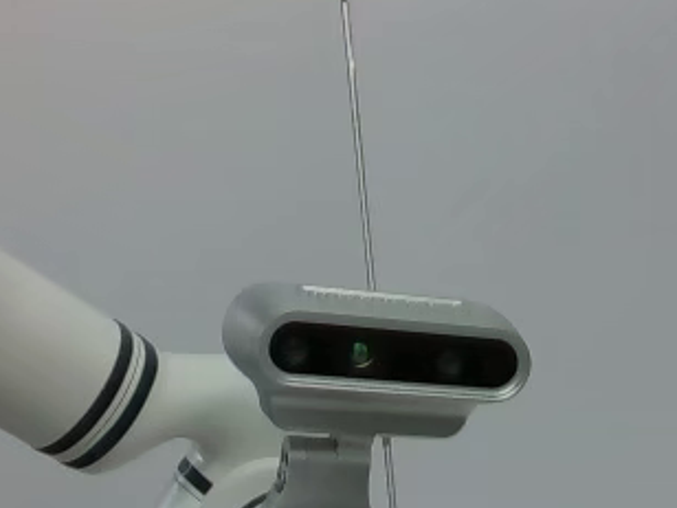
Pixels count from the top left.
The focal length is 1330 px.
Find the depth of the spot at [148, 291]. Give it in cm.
86.6
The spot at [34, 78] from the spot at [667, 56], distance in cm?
41.0
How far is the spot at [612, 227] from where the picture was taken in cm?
88.1
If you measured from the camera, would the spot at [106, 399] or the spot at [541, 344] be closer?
spot at [106, 399]
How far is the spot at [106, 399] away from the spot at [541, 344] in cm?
41.7
